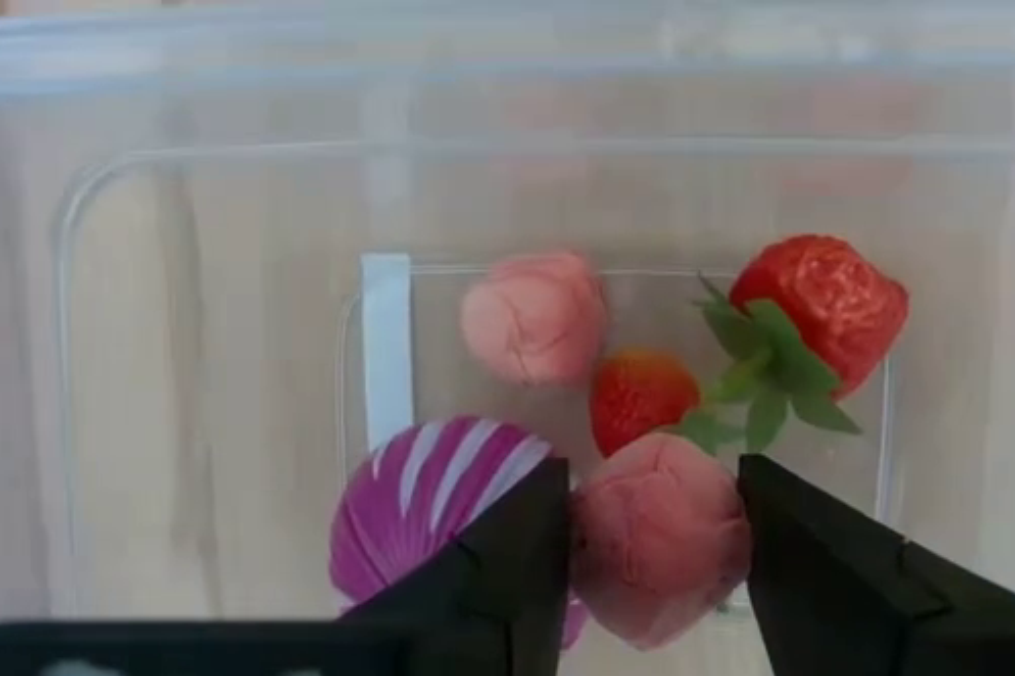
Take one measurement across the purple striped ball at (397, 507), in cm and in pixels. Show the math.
Real size ≈ 4.2 cm
Edges: (329, 567), (499, 420)
Size in pixels = sqrt((499 - 329)^2 + (567 - 420)^2) = 225 px
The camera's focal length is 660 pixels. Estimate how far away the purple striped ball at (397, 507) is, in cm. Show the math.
Depth = focal length * real size / size in pixels = 660 * 4.2 / 225 = 12.3 cm
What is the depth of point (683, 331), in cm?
14.9
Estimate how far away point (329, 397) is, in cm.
16.2
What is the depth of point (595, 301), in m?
0.131
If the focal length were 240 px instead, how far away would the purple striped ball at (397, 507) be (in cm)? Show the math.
Depth = focal length * real size / size in pixels = 240 * 4.2 / 225 = 4.5 cm
